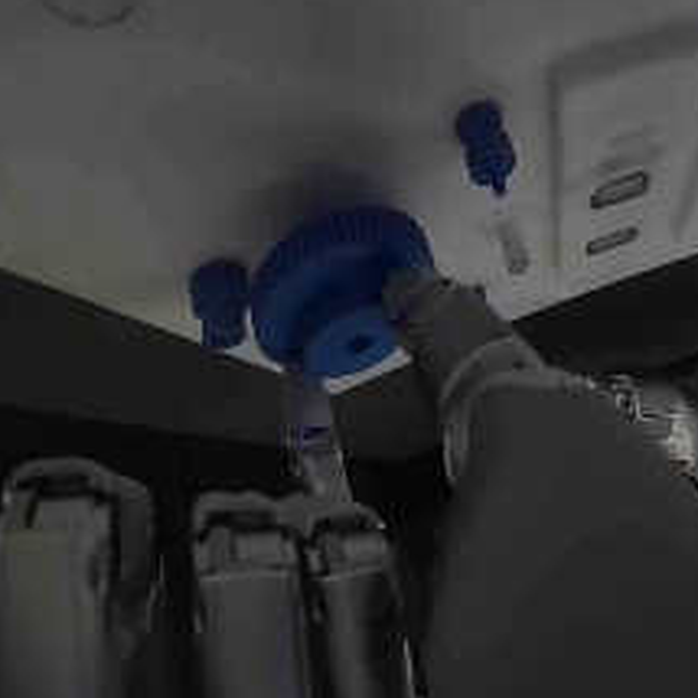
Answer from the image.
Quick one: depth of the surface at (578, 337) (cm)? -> 33.0 centimeters.
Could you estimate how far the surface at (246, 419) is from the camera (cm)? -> 31.5 centimeters.
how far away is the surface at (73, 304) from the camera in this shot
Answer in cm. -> 14.8 centimeters.
